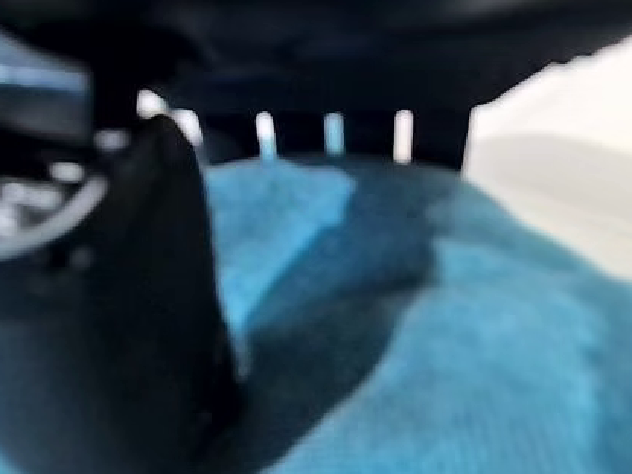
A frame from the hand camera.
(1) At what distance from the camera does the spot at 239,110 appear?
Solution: 0.085 metres
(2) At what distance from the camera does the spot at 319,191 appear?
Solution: 0.095 metres
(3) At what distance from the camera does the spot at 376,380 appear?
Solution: 0.071 metres
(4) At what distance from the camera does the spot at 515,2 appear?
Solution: 0.051 metres
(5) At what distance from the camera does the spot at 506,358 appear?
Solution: 0.072 metres
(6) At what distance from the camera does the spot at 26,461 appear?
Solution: 0.062 metres
